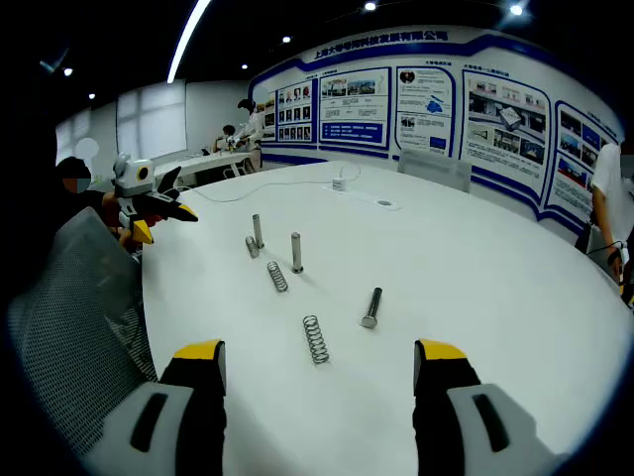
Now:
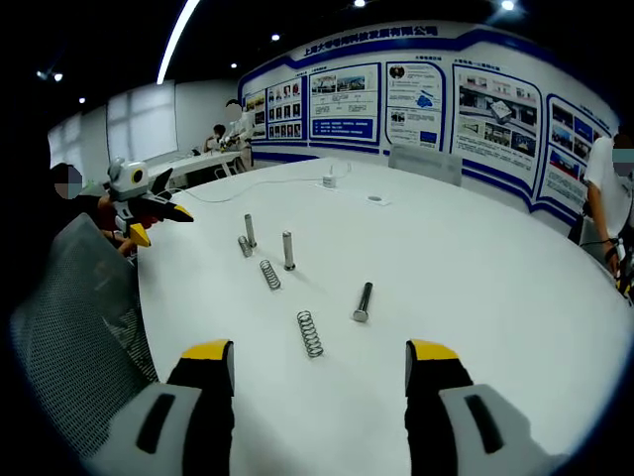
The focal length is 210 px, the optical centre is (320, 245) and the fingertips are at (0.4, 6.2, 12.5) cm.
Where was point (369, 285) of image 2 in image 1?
[379, 290]
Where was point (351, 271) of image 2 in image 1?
[359, 274]
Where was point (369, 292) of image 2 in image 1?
[378, 297]
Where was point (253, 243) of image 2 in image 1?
[260, 244]
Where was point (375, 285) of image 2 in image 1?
[384, 290]
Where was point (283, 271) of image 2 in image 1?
[291, 273]
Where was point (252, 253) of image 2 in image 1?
[259, 254]
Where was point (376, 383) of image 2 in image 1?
[383, 388]
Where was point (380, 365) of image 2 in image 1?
[387, 371]
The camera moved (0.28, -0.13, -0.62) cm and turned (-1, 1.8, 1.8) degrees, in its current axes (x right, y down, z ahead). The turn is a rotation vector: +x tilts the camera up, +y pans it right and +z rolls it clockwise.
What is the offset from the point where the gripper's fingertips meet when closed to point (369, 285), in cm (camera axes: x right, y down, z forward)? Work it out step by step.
In image 1: (379, 290)
Lens distortion: small
With the camera's turn undone = (379, 290) rotated by (1, -1.8, -1.8) degrees = (373, 284)
Shift in x = 373 - 369 = 4 px, too small to triangulate
Estimated depth ≈ 25.3 cm
Right of the camera ≈ 6.1 cm
Down from the camera ≈ 4.9 cm
From the fingertips = (right, down, depth) - fingertips = (6.1, 4.9, 25.3) - (0.4, 6.2, 12.5) = (5.7, -1.3, 12.8) cm
If I closed now, would that point be between the fingertips? no
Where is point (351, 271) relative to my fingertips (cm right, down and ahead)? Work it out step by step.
In image 1: (359, 274)
Lens distortion: small
With the camera's turn undone = (359, 274) rotated by (1, -1.8, -1.8) degrees = (353, 269)
Shift in x = 353 - 351 = 2 px, too small to triangulate
Estimated depth ≈ 29.9 cm
Right of the camera = (x - centre x) × depth / focal length = (351 - 320) × 29.9 / 210 = 4.4 cm
Down from the camera = (y - centre y) × depth / focal length = (271 - 245) × 29.9 / 210 = 3.7 cm
From the fingertips = (right, down, depth) - fingertips = (4.4, 3.7, 29.9) - (0.4, 6.2, 12.5) = (4.0, -2.5, 17.4) cm
If I closed now, would that point be between the fingertips? no
